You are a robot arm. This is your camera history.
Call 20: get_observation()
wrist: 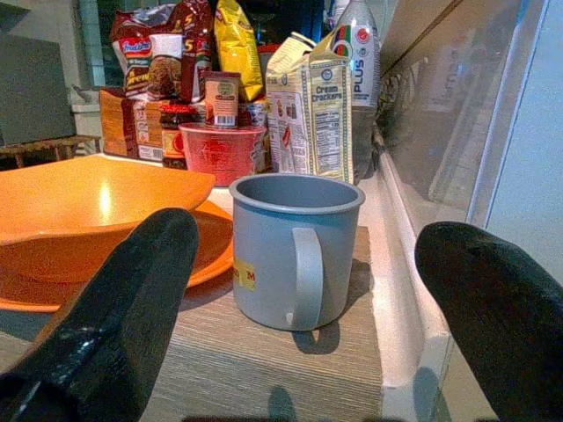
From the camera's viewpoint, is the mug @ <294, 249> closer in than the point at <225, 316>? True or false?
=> True
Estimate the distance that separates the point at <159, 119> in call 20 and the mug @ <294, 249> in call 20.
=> Roughly 48.2 centimeters
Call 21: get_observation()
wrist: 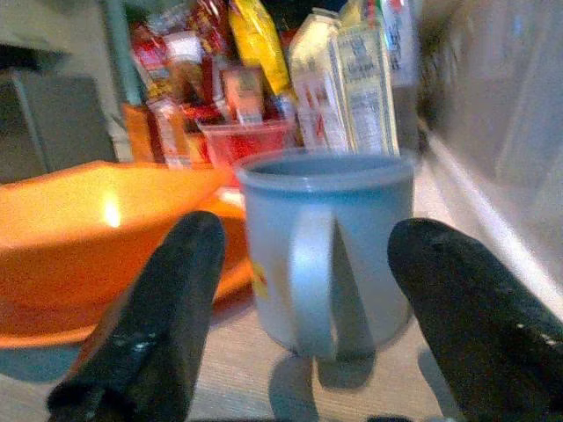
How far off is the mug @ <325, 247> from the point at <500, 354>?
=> Roughly 5.8 centimeters
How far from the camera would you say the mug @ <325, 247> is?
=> Roughly 11.2 centimeters
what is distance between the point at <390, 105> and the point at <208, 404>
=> Roughly 34.1 centimeters
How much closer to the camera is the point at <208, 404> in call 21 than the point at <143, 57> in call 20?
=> 50.2 centimeters
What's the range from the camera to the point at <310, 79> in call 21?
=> Roughly 41.0 centimeters
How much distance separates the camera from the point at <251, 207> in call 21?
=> Roughly 15.0 centimeters
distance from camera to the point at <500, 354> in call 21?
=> Roughly 6.1 centimeters
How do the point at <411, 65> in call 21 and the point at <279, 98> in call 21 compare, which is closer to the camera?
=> The point at <411, 65> in call 21
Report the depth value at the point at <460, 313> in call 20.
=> Roughly 8.5 centimeters
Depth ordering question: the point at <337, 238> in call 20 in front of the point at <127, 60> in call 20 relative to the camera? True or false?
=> True
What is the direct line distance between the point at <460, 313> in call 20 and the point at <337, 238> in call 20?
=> Roughly 10.4 centimeters
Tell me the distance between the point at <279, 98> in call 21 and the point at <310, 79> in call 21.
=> Roughly 9.1 centimeters
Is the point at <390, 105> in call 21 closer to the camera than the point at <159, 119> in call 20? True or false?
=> True
